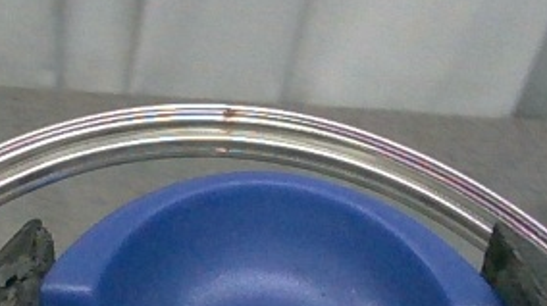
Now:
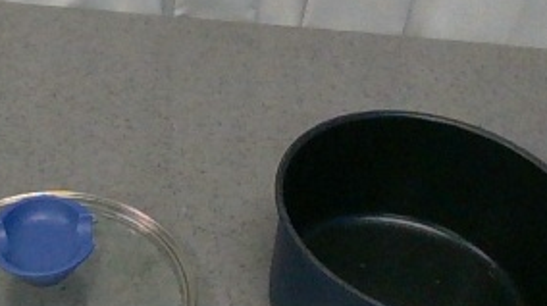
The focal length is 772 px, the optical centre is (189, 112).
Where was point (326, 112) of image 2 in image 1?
hidden
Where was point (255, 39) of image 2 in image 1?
[52, 123]
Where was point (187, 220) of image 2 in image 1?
out of view
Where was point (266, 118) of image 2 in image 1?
hidden
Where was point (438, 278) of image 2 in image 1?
out of view
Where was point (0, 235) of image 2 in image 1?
out of view
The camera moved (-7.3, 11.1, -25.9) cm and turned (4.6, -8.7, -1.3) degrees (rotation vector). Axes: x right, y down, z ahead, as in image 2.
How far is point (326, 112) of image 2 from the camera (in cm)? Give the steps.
Match in image 1: hidden, so can't triangulate
Estimated depth ≈ 62.7 cm
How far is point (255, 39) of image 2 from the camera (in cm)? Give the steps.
Match in image 1: (52, 123)
Lens distortion: small
Corrected for the turn = (52, 123) rotated by (-4.6, 8.7, 1.3) degrees = (169, 183)
Shift in y = 183 - 39 = 144 px
Pixels from centre = 183 - 112 = 71 px
Depth = (focal length · move down - pixels from centre · move ahead) / shift = (772 · 11.1 - 71 · (-25.9)) / 144 = (8569.2 - (-1838.9)) / 144 = 10408.1 / 144 = 72.3 cm
